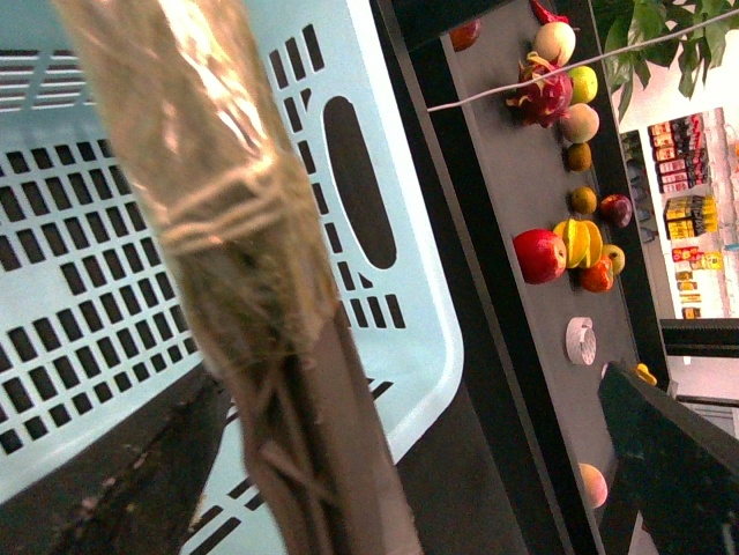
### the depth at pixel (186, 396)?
The range from the camera to pixel (186, 396) is 8.0 centimetres.

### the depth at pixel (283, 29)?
The range from the camera to pixel (283, 29) is 27.0 centimetres.

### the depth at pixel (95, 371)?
The range from the camera to pixel (95, 371) is 30.5 centimetres.

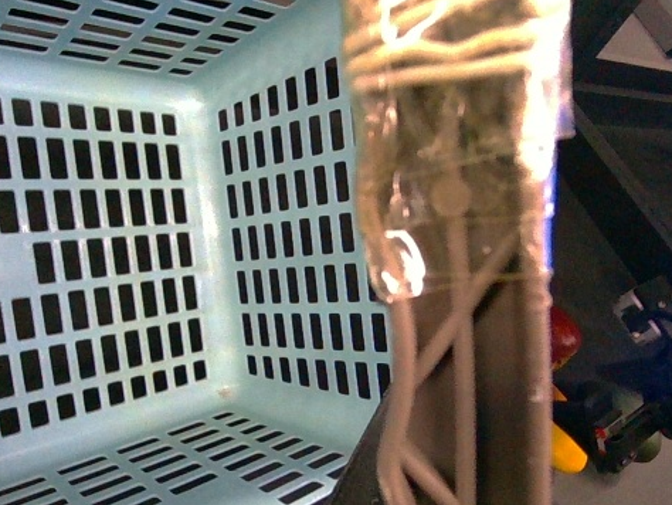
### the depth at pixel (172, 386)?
The range from the camera to pixel (172, 386) is 34.1 centimetres.

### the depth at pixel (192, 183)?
The range from the camera to pixel (192, 183) is 35.3 centimetres.

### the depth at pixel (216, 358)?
The range from the camera to pixel (216, 358) is 35.7 centimetres.

